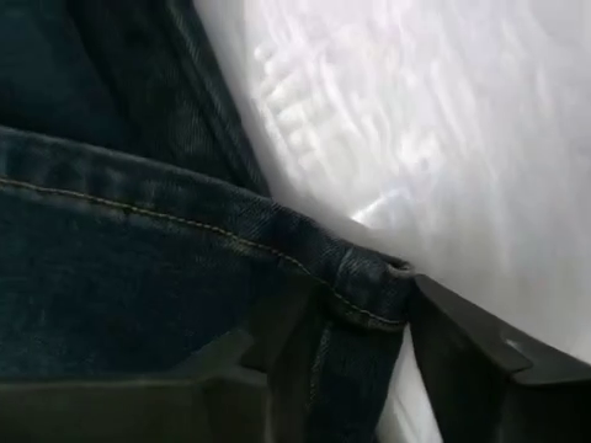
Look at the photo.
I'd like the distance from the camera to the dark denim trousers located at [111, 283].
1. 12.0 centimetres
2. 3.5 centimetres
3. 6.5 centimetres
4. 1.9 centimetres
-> 1.
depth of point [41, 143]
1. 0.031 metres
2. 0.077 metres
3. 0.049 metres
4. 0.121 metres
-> 4.
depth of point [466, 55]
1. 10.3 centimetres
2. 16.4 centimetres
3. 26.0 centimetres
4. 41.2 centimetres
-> 1.
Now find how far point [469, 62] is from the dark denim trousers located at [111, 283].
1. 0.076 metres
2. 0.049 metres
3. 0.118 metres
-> 3.
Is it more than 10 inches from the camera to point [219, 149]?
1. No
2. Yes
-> 1.
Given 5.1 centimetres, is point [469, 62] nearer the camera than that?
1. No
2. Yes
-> 1.
